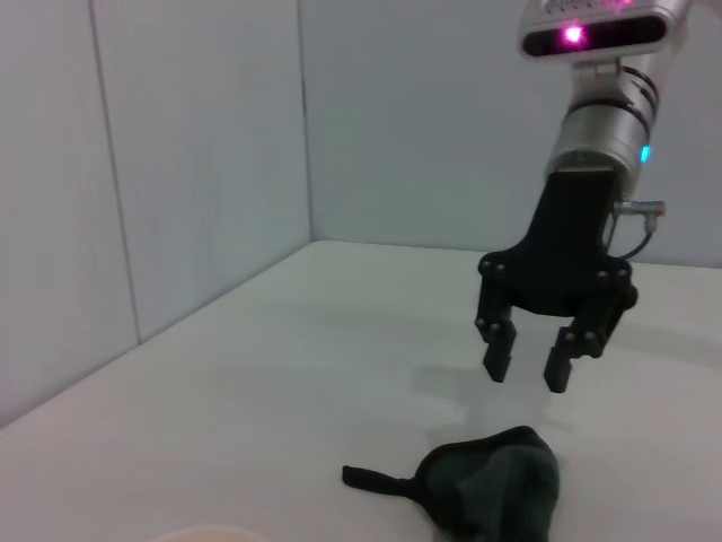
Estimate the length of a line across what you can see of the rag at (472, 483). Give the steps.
Actual span ~ 13.0 cm
Edges: (344, 483), (558, 483)
Apparent span = 558 - 344 = 214 px
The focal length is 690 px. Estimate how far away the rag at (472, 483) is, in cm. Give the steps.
Depth = focal length * actual span / apparent span = 690 * 13.0 / 214 = 41.9 cm
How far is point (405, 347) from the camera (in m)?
0.630
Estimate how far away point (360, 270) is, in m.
0.846
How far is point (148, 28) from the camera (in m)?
0.614
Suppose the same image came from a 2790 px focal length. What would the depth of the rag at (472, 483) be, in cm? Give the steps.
Depth = focal length * actual span / apparent span = 2790 * 13.0 / 214 = 169.5 cm
